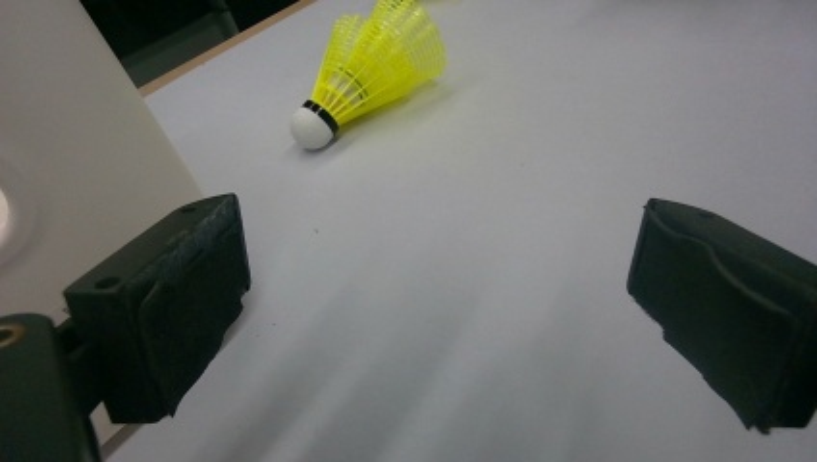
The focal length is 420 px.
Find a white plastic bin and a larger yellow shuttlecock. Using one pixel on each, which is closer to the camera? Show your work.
White plastic bin: pixel (66, 145), depth: about 12.0 cm
Larger yellow shuttlecock: pixel (376, 62), depth: about 26.2 cm
Comparison: 12.0 < 26.2
Answer: white plastic bin
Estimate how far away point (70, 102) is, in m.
0.121
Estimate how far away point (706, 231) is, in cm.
7.1
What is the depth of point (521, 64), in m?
0.299
